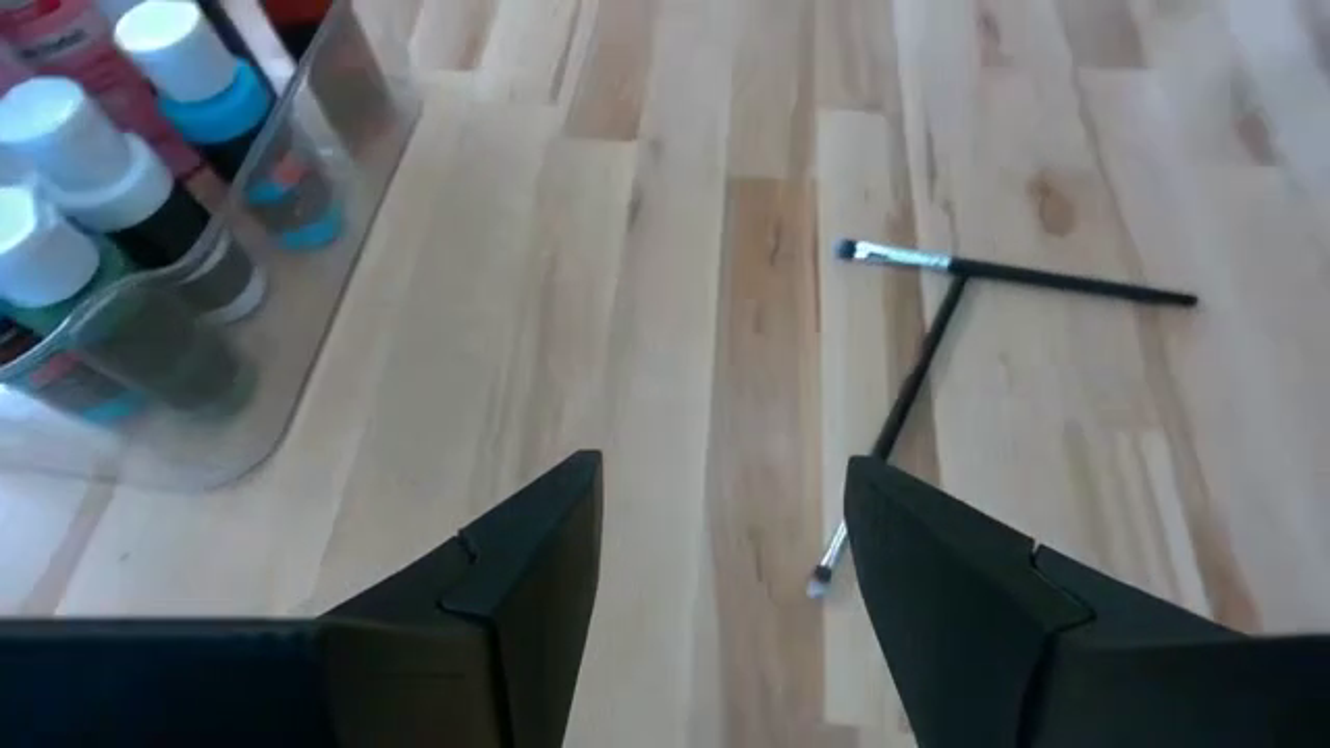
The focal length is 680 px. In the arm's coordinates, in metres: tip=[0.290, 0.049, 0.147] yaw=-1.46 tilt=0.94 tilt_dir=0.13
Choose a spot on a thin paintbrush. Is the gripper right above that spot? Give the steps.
Thin paintbrush: at (857, 250)
Going straight down, the gripper lands at: (716, 667)
Gap right in the image ≈ 0.068 m
Gap up in the image ≈ 0.168 m
Image right, in the arm's axes = (cos(yaw), sin(yaw)) = (cos(-1.46), sin(-1.46)) = (0.111, -0.994)
Image up, in the arm's axes = (-sin(yaw), cos(yaw)) = (0.994, 0.111)
Move = gap right × image right + gap up × image up = 0.068 × (0.111, -0.994) + 0.168 × (0.994, 0.111) = (0.175, -0.049) m
Goal = tip + move = (0.290, 0.049) + (0.175, -0.049) = (0.465, 0.000) m
Distance to move = √(0.175² + (-0.049)²) = 0.182 m
Lined up (within 0.02 m)? 0.182 ≥ 0.02, so no
